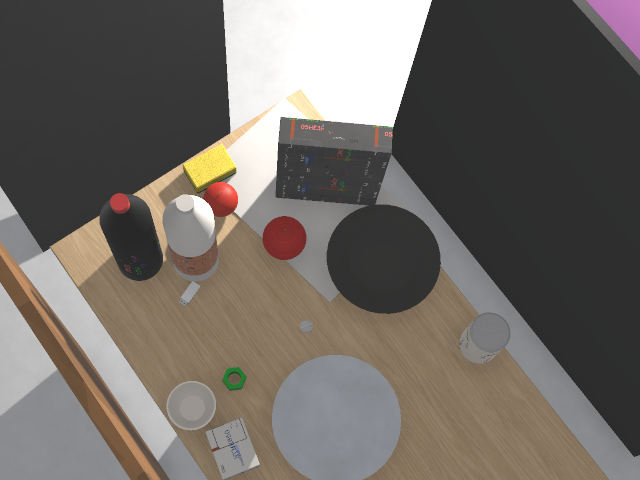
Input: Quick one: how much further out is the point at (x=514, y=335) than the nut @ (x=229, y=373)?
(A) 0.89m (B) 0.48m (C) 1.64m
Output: A
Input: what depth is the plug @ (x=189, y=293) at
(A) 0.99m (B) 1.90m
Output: B
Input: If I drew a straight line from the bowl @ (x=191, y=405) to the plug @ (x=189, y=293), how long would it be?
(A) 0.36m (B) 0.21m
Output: B
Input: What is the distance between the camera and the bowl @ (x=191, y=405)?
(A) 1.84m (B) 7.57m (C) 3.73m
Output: A
